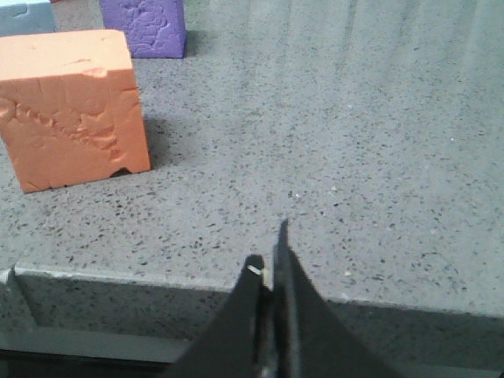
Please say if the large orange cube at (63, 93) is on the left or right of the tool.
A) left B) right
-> A
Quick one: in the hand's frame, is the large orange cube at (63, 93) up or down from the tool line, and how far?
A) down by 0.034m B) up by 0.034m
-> B
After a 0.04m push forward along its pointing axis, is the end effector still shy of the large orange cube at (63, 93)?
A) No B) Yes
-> B
